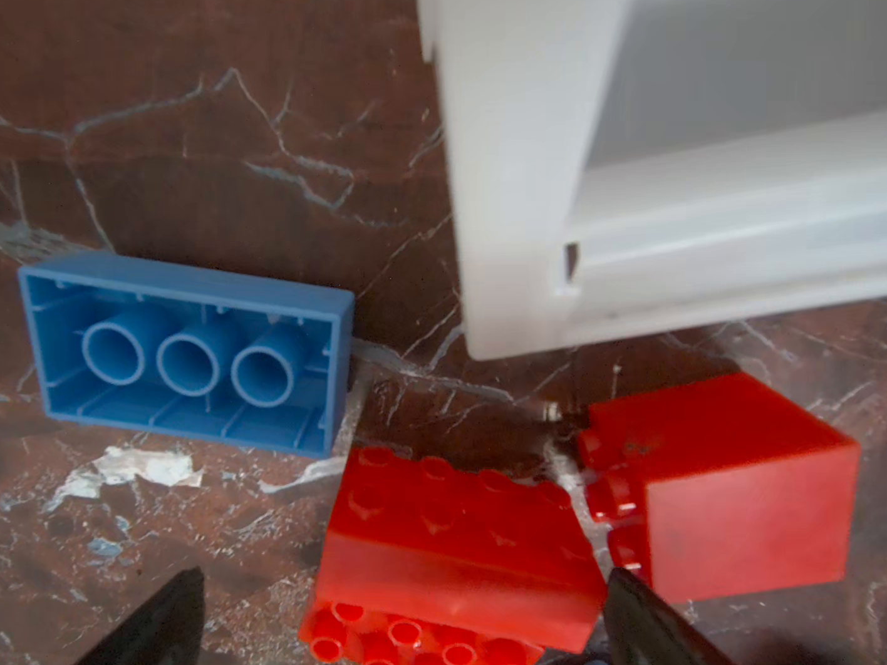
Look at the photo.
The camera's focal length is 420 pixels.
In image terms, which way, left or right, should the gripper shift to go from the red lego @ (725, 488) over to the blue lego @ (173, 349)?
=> left
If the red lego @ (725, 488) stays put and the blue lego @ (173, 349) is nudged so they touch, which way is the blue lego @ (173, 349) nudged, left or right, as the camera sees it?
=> right
